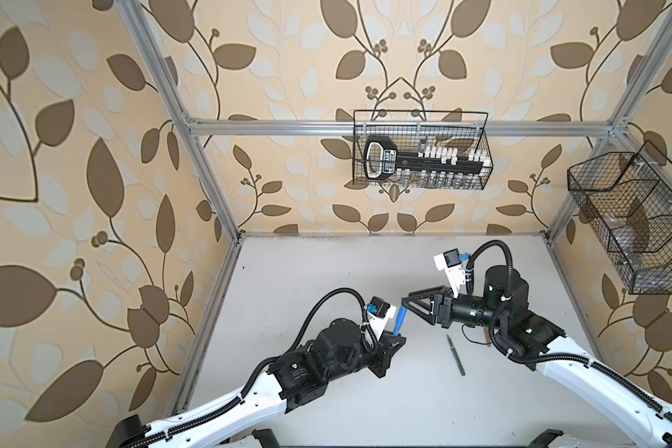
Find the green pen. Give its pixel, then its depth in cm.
(457, 361), 91.3 cm
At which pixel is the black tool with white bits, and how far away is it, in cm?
(442, 157), 83.2 cm
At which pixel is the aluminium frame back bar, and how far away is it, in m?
(458, 127), 0.915 m
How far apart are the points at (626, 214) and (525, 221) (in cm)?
37.9
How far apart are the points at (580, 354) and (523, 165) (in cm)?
71.0
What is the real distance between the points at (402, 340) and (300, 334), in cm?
21.4
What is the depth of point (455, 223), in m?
1.219
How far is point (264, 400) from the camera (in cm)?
49.9
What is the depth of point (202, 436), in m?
0.442
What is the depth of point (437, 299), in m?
0.623
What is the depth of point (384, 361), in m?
0.619
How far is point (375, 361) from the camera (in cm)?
64.0
